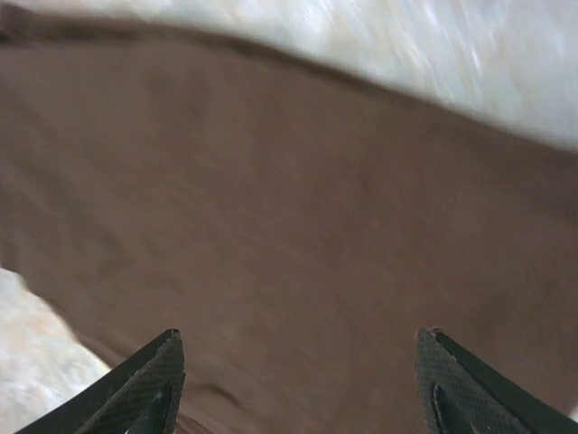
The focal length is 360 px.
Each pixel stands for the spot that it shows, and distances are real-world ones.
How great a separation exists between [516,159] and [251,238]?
0.149 m

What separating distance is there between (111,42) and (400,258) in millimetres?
263

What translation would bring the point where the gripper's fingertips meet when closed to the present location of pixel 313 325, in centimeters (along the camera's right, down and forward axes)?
(1.1, 2.9, 11.6)

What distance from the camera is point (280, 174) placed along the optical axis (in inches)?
8.41

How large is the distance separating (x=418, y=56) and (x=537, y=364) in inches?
6.22

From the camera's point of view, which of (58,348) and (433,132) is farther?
(58,348)

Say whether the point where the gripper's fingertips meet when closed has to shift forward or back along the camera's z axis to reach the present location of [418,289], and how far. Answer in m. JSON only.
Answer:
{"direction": "forward", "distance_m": 0.089}

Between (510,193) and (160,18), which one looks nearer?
(510,193)

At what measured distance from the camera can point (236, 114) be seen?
224mm

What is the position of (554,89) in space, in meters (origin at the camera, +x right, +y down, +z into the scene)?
(0.115, -0.056, 0.154)

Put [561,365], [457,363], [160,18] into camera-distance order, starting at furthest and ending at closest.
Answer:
[160,18], [561,365], [457,363]

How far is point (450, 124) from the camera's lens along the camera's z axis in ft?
0.566

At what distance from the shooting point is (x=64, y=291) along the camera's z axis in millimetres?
281

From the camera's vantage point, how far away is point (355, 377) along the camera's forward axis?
20.1 cm

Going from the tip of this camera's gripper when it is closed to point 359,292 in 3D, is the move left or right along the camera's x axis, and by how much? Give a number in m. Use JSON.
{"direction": "right", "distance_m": 0.035}

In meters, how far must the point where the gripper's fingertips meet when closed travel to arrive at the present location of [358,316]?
0.111

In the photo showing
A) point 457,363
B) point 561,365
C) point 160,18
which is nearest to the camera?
point 457,363

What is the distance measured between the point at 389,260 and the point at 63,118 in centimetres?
27.7

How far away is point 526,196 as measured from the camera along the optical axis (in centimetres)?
16.1

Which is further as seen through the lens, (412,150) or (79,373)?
(79,373)

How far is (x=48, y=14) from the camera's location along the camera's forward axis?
302 millimetres

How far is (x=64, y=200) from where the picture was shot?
287mm

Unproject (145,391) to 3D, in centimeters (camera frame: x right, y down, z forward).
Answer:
(-3.0, 3.5, 7.2)

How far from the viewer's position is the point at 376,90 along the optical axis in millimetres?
187

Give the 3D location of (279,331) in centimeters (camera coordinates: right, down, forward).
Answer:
(-0.8, 7.1, 22.1)

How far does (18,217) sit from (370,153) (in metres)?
0.292

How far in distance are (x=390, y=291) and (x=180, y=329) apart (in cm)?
15.6
